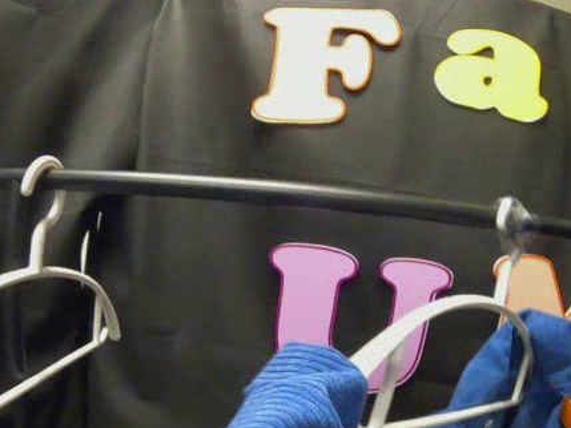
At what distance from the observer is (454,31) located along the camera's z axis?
76.6 centimetres

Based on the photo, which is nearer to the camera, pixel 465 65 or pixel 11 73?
pixel 11 73

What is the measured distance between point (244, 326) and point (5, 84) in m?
0.61

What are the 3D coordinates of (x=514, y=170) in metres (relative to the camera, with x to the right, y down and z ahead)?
(0.412, -0.102, 0.693)

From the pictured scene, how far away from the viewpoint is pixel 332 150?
29.53 inches

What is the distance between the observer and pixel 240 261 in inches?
28.81

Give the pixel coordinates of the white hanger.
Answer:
(449,360)

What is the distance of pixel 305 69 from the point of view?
0.78 m

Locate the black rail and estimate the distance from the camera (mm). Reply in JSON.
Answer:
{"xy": [309, 190], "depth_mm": 276}

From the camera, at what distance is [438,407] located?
65.5cm

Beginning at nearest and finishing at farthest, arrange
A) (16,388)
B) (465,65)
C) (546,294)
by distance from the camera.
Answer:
(16,388) → (546,294) → (465,65)

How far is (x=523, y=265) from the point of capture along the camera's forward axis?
645 millimetres

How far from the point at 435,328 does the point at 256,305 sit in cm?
31.9

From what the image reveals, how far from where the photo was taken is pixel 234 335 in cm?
71.2

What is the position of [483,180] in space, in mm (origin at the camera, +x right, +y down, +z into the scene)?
(351, -78, 701)

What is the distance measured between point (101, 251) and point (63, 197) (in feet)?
1.65

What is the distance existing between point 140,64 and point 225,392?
76.0cm

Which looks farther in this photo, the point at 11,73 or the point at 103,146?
the point at 103,146

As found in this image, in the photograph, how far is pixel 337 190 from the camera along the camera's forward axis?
27.8 cm
